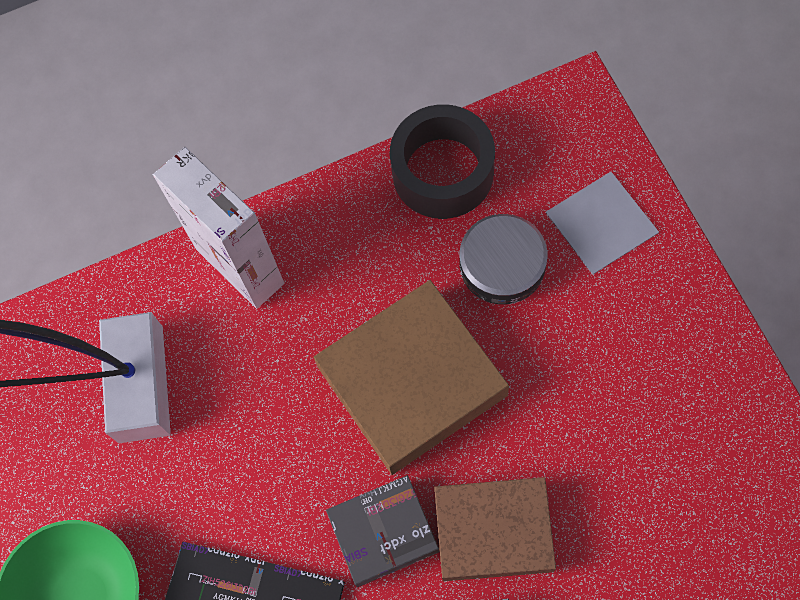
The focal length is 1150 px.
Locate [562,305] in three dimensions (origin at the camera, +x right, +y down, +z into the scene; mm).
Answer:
(159, 5, 1122)

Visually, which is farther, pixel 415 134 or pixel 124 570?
pixel 415 134

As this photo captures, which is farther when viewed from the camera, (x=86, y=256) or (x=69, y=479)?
(x=86, y=256)

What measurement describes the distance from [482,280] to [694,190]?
3.643 ft

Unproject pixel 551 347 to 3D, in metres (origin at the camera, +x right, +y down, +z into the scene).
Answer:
(0.146, 0.046, 1.108)

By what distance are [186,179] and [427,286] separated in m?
0.251

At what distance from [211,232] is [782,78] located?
151.6 cm

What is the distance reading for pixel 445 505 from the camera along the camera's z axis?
1.033 m

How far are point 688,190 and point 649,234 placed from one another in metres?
1.003

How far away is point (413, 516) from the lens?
1.034 m

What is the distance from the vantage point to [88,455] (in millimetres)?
1096

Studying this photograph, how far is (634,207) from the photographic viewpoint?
1.150 m

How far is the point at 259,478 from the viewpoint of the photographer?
108.0cm

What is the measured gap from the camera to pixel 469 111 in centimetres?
114.5

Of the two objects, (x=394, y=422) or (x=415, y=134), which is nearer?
(x=394, y=422)

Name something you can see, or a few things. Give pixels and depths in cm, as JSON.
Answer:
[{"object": "box", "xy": [411, 376], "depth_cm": 106.5}]

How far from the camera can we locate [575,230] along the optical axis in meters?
1.145

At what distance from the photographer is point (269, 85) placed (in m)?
2.213
